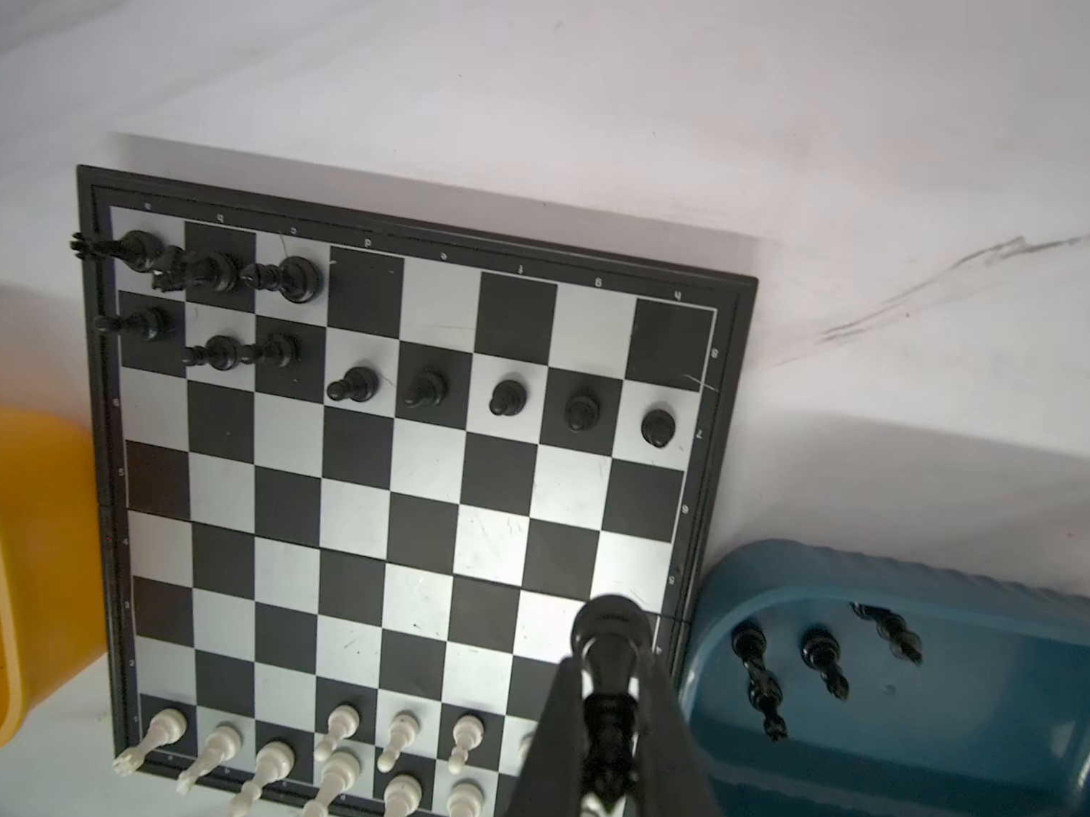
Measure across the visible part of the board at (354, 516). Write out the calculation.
Actual span ≈ 31.1 cm
Edge pixels: (98, 473), (694, 575)
Apparent span = √((694 - 98)² + (575 - 473)²) = 605 px
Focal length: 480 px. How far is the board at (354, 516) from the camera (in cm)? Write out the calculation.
Depth = focal length · actual span / apparent span = 480 · 31.1 / 605 = 24.7 cm
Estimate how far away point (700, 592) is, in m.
0.247
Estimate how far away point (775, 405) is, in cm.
24.0
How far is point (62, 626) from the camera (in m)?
0.245
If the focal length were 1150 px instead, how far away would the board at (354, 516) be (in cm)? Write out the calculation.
Depth = focal length · actual span / apparent span = 1150 · 31.1 / 605 = 59.1 cm
